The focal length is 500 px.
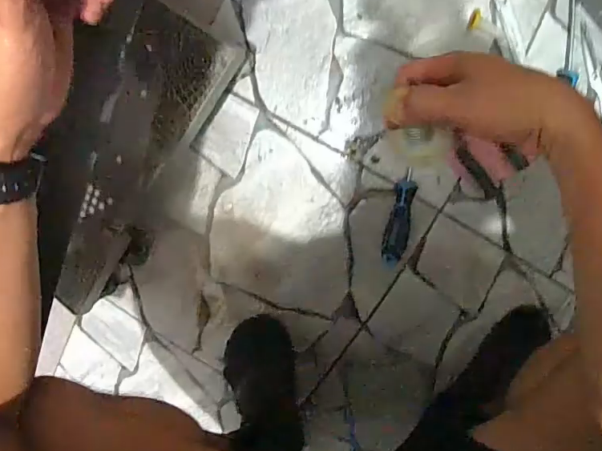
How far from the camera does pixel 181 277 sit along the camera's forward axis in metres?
0.742

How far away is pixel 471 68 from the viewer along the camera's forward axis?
309 mm

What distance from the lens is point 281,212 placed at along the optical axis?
689 millimetres

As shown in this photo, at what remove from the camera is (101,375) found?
2.642 feet

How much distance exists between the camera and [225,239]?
707mm

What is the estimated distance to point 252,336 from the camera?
2.450 feet

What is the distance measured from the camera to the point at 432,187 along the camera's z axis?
65.1 centimetres

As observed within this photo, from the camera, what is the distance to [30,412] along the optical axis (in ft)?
1.073

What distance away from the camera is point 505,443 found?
405mm

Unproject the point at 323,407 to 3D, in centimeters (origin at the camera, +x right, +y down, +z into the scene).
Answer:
(4.3, 29.4, 76.0)
